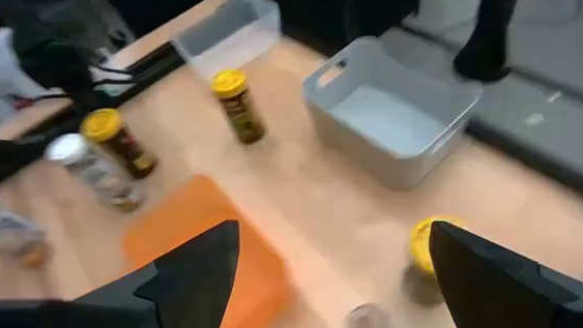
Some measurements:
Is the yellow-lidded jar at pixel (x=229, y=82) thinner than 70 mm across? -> Yes.
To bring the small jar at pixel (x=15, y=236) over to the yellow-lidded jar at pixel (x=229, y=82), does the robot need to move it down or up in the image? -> Up.
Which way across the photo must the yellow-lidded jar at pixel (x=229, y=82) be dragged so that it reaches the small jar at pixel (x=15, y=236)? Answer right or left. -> Left.
